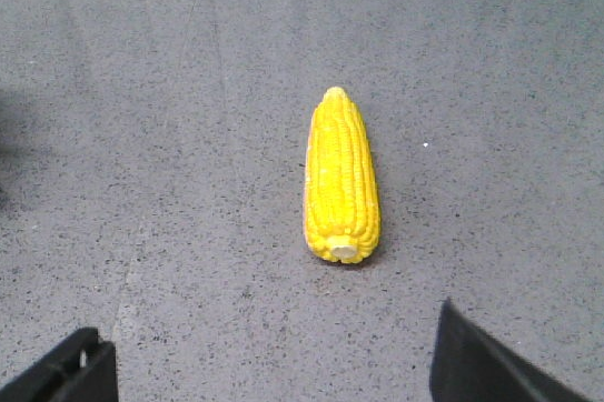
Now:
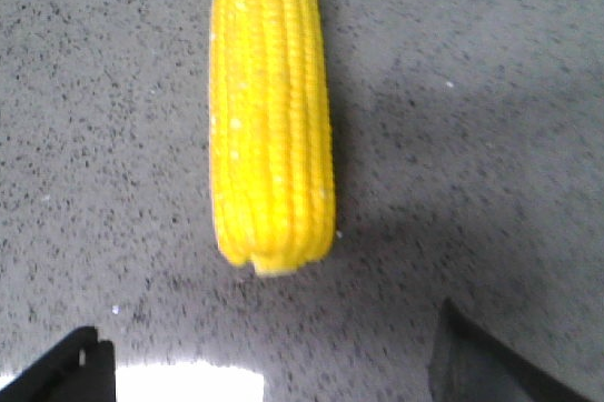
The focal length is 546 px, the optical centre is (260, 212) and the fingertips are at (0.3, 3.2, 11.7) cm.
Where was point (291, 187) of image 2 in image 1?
[355, 197]
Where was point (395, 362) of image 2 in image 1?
[424, 331]
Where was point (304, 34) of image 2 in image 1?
[361, 142]
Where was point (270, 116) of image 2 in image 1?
[343, 167]
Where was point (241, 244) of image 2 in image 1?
[325, 223]
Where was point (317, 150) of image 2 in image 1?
[369, 187]
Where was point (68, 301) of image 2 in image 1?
[200, 283]
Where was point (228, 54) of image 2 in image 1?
[319, 147]
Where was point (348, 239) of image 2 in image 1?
[388, 261]
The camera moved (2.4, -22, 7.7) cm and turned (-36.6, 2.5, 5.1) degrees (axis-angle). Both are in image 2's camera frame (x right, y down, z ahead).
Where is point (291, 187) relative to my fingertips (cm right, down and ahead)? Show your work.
Match in image 1: (355, 197)
Lens distortion: small
Corrected for the turn = (355, 197) rotated by (36.6, -2.5, -5.1) degrees = (331, -226)
Shift in y = -226 - 187 = -413 px
Pixels from centre = -226 - 212 = -438 px
Depth = (focal length * move down - pixels from centre * move ahead) / shift = (546 * (-22) - (-438) * 7.7) / (-413) = (-12012 - (-3372.6)) / (-413) = -8639.4 / (-413) = 20.9 cm
Right of the camera = (x - centre x) * depth / focal length = (291 - 260) * 20.9 / 546 = 1.2 cm
Down from the camera = (y - centre y) * depth / focal length = (187 - 212) * 20.9 / 546 = -1.0 cm
From the fingertips = (right, down, depth) - fingertips = (1.2, -1.0, 20.9) - (0.3, 3.2, 11.7) = (0.9, -4.2, 9.2) cm
Between the fingers? no
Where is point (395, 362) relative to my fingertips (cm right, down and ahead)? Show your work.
Match in image 1: (424, 331)
Lens distortion: small
Corrected for the turn = (424, 331) rotated by (36.6, -2.5, -5.1) degrees = (403, -49)
Shift in y = -49 - 362 = -411 px
Pixels from centre = -49 - 212 = -261 px
Depth = (focal length * move down - pixels from centre * move ahead) / shift = (546 * (-22) - (-261) * 7.7) / (-411) = (-12012 - (-2009.7)) / (-411) = -10002.3 / (-411) = 24.3 cm
Right of the camera = (x - centre x) * depth / focal length = (395 - 260) * 24.3 / 546 = 6.0 cm
Down from the camera = (y - centre y) * depth / focal length = (362 - 212) * 24.3 / 546 = 6.7 cm
From the fingertips = (right, down, depth) - fingertips = (6.0, 6.7, 24.3) - (0.3, 3.2, 11.7) = (5.7, 3.5, 12.6) cm
Between the fingers? no
